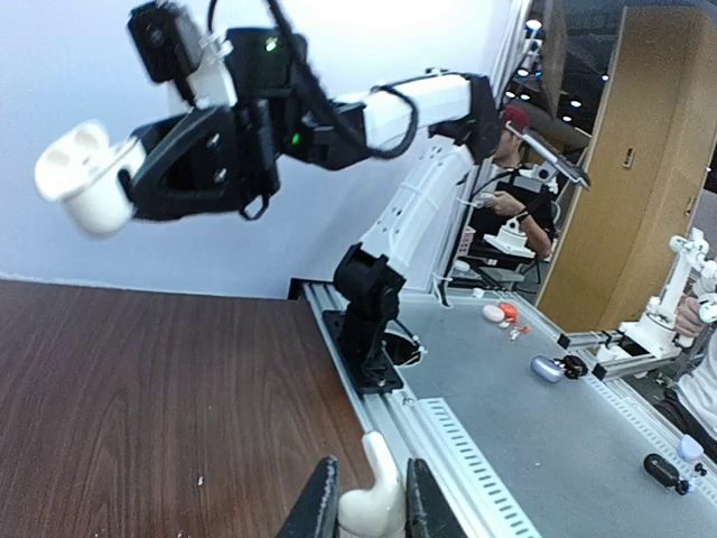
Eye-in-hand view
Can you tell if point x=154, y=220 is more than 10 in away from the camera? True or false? False
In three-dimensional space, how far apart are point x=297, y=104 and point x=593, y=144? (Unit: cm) 278 cm
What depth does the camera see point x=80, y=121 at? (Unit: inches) 18 in
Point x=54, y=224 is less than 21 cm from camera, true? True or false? False
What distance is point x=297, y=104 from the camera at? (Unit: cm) 30 cm
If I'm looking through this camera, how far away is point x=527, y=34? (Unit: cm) 57 cm
